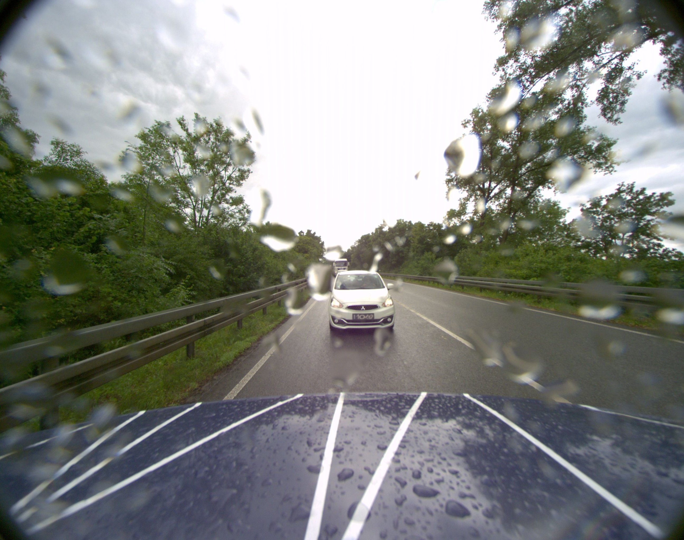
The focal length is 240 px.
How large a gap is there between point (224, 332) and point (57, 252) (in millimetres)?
4033

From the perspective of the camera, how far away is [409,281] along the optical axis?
81.4 feet

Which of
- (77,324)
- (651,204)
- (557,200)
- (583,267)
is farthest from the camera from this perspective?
(557,200)

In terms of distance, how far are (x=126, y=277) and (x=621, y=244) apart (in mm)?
42648

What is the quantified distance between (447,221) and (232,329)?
34651 millimetres

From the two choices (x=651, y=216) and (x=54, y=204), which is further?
(x=651, y=216)

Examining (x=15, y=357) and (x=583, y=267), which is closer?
(x=15, y=357)

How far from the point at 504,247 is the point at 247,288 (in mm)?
34539

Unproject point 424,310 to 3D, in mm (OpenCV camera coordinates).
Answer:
(3106, 1449, 9193)

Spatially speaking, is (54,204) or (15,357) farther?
(54,204)

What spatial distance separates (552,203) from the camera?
1200 inches

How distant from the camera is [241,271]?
10.3 metres

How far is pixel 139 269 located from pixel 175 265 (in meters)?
2.07

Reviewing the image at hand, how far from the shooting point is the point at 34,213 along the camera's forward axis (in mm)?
5309

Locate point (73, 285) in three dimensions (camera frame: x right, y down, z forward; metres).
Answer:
(-5.33, 0.26, 4.74)

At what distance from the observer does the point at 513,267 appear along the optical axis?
13302 mm

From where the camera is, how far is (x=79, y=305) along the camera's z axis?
4.72 metres

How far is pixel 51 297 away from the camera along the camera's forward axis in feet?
14.2

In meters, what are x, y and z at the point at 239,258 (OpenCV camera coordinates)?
(-4.50, -0.62, 10.37)

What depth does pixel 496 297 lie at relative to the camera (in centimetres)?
1178

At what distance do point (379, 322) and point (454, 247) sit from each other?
31.8m

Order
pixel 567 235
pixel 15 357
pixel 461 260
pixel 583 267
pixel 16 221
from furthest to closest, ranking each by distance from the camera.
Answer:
1. pixel 567 235
2. pixel 461 260
3. pixel 583 267
4. pixel 16 221
5. pixel 15 357

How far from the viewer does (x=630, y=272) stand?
8.80m
